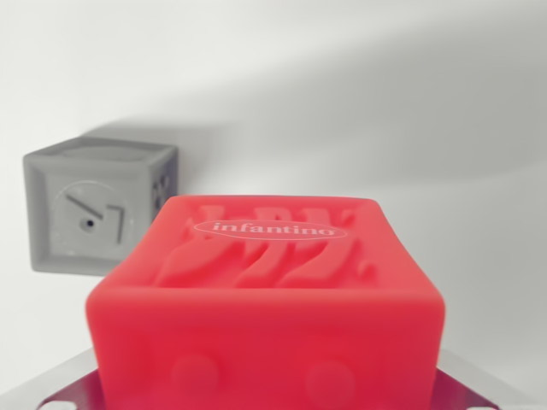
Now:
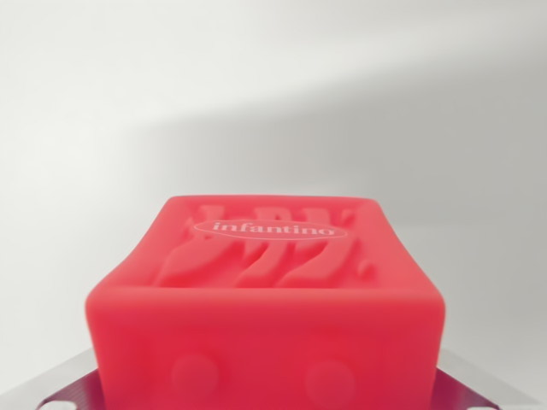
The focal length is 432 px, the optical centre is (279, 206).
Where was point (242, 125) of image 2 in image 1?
[527, 125]
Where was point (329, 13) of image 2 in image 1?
out of view
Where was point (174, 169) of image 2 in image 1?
[465, 163]
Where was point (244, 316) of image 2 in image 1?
moved
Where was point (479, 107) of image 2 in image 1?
out of view
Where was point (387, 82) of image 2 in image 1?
out of view
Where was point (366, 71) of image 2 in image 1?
out of view
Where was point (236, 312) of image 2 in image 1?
moved
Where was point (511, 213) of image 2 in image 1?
out of view
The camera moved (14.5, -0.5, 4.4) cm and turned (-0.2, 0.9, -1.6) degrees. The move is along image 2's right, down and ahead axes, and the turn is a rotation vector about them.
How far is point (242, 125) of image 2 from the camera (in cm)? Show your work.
Match in image 1: (527, 125)
Lens distortion: small
Without the rotation = (527, 125) rotated by (0.2, -0.9, 1.6) degrees = (520, 131)
Shift in x = 520 - 242 = 278 px
Pixels from centre = 520 - 279 = 241 px
Depth = (focal length * move right - pixels from centre * move ahead) / shift = (432 * 14.5 - 241 * 4.4) / 278 = (6264 - 1060.4) / 278 = 5203.6 / 278 = 18.7 cm
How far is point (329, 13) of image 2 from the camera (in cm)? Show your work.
Match in image 1: out of view, so can't triangulate
Depth ~ 17.6 cm
